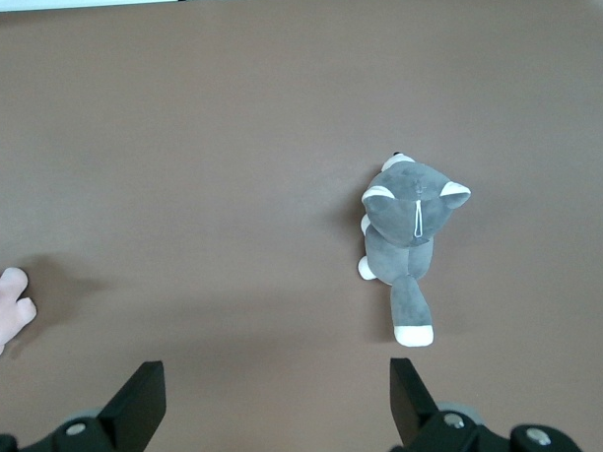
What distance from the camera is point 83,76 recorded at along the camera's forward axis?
638 millimetres

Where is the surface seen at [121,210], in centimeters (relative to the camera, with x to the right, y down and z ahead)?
(-30.0, -2.6, 63.4)

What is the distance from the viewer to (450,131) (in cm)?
63.9

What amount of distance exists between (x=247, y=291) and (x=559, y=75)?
0.642m

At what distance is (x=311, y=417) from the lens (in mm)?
632

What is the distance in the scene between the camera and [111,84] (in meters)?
0.638

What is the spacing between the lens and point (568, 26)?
2.104 feet

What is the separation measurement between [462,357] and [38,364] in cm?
70.8

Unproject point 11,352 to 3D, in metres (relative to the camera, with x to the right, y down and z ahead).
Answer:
(-0.484, 0.210, 0.631)

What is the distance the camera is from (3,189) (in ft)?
2.080

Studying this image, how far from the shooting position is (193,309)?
63.3 centimetres

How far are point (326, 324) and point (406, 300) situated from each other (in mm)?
158

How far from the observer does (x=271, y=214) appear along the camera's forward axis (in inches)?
25.03

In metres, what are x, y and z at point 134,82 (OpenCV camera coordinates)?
(-0.281, -0.242, 0.638)

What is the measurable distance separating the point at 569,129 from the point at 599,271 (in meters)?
0.245

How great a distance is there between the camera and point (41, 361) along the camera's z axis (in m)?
0.631

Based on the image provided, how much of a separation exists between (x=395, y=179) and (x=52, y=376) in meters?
0.636

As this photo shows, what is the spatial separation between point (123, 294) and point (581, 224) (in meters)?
0.780
